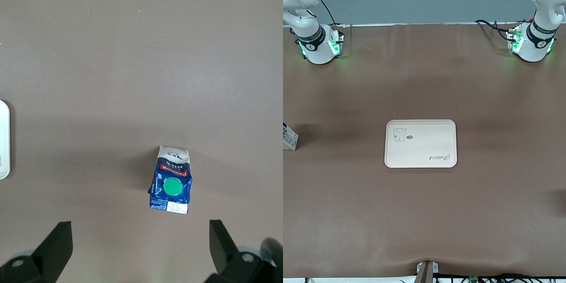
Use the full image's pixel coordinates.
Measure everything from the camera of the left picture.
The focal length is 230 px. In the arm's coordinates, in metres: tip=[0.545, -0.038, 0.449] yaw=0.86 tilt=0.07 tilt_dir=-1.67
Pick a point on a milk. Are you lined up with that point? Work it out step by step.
Milk: pixel (170, 186)
Spot straight below the gripper: (159, 135)
Gap right in the image ~ 0.023 m
Gap up in the image ~ -0.066 m
Image right, in the arm's axes = (cos(yaw), sin(yaw)) = (cos(0.86), sin(0.86)) = (0.652, 0.758)
Image up, in the arm's axes = (-sin(yaw), cos(yaw)) = (-0.758, 0.652)
Move = gap right * image right + gap up * image up = 0.023 * (0.652, 0.758) + (-0.066) * (-0.758, 0.652) = (0.065, -0.026) m
New position = tip + move = (0.545, -0.038) + (0.065, -0.026) = (0.610, -0.064) m
Distance to move = sqrt(0.065**2 + (-0.026)**2) = 0.070 m
Lined up (within 0.02 m)? 0.070 >= 0.02, so no
